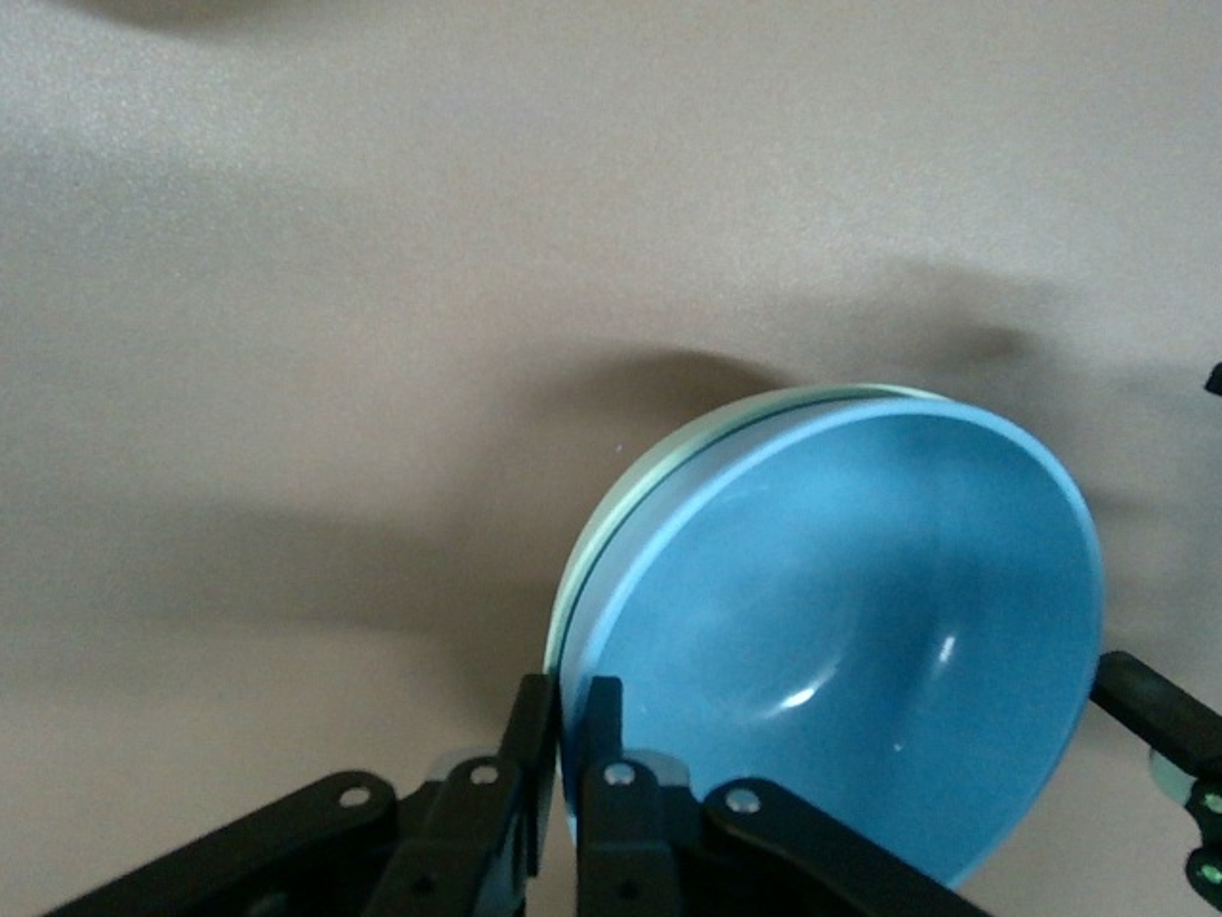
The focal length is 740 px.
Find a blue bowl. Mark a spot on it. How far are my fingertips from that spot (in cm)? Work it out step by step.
Where the fingertips would meet: pixel (570, 746), depth: about 16.4 cm
Blue bowl: pixel (842, 606), depth: about 21.1 cm
Forward = object depth - fingertip depth = 21.1 - 16.4 = 4.7 cm
Right of the fingertips: about 7.5 cm
Down from the fingertips: about -2.2 cm
Straight-line distance = sqrt(forward^2 + right^2 + down^2) = sqrt(4.7^2 + 7.5^2 + (-2.2)^2) = 9.1 cm
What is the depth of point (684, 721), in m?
0.204
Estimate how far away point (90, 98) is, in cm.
16.7
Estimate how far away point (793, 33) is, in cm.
18.4
